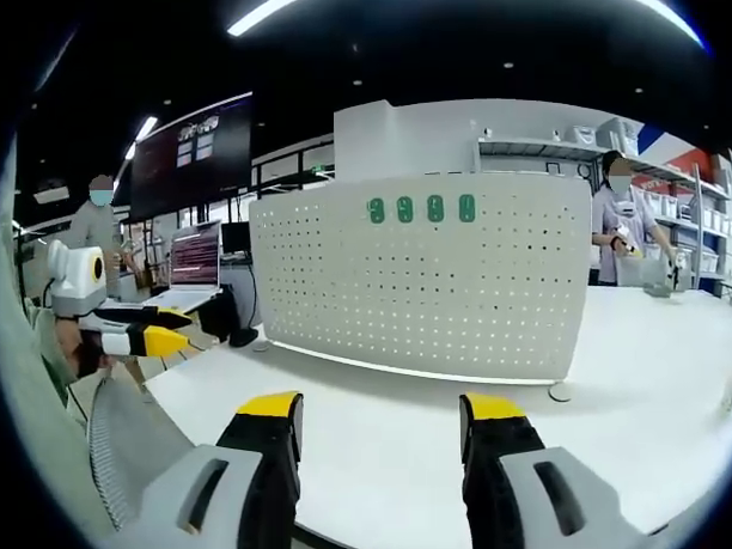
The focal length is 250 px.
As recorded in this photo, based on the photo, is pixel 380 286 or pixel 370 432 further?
pixel 380 286

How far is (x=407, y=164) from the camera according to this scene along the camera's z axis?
8.934 ft

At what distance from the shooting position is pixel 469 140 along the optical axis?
7.868 ft

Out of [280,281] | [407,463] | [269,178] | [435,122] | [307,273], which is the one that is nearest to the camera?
[407,463]

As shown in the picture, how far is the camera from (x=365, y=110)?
8.741 ft

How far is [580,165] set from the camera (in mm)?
1905

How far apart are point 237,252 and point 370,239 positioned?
2.718 m

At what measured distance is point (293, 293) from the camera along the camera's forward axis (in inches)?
21.74

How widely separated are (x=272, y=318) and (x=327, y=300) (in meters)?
0.191

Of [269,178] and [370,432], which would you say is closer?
[370,432]

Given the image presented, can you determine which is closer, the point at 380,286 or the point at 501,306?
the point at 501,306

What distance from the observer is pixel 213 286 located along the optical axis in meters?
0.744

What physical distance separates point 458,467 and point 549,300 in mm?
291

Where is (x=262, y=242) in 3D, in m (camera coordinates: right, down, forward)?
(-0.247, -0.077, 0.566)

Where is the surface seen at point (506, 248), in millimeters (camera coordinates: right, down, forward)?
(219, -42, 351)

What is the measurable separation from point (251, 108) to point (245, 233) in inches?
91.57

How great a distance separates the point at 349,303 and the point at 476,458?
0.442m

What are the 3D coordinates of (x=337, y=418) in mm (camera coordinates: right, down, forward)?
(-47, 230, 358)

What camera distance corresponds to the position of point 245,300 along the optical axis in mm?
2497

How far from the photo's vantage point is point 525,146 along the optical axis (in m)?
1.841

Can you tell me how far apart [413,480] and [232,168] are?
2.765 ft

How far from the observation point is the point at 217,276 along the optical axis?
741 mm

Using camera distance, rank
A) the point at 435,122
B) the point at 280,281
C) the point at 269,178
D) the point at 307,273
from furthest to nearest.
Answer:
the point at 269,178 > the point at 435,122 > the point at 280,281 > the point at 307,273
